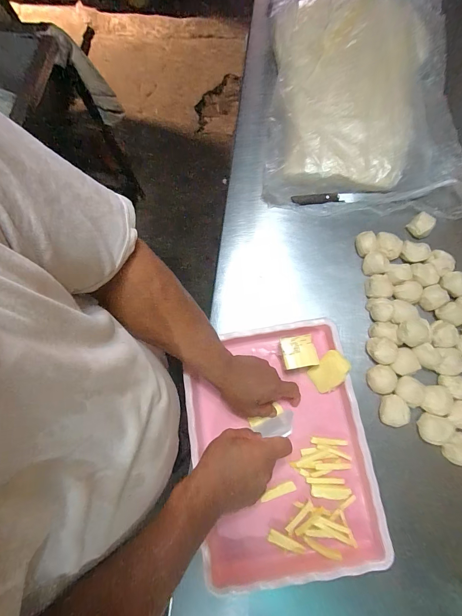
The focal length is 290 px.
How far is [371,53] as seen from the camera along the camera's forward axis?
23.71 inches

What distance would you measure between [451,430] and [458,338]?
15.0 cm

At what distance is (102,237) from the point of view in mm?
271

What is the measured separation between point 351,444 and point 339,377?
11.2 cm

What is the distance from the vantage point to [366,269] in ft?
1.80

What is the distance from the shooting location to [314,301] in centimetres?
56.1

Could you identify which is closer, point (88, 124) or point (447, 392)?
point (447, 392)

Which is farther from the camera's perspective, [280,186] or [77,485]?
[280,186]

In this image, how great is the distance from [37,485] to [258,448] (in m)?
0.26

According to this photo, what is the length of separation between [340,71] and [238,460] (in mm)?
764

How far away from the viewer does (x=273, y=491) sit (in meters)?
0.49

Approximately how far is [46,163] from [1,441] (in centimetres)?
18.8

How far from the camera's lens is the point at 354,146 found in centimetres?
55.5

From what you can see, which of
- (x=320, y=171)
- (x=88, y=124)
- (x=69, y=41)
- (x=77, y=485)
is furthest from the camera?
(x=88, y=124)

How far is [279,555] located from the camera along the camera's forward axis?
1.515 feet

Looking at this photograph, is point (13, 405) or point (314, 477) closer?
point (13, 405)

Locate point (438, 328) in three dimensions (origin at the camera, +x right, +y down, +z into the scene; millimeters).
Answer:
(366, 34, 503)

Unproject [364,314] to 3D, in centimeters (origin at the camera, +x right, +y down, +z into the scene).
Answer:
(25.1, 1.2, 53.9)

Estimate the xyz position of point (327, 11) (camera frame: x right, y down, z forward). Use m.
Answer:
(0.217, -0.661, 0.619)

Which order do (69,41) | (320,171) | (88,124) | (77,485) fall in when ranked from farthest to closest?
(88,124) > (69,41) > (320,171) > (77,485)

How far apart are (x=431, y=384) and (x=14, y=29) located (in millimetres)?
1265

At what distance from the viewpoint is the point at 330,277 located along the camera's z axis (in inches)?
22.29

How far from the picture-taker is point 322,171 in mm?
557
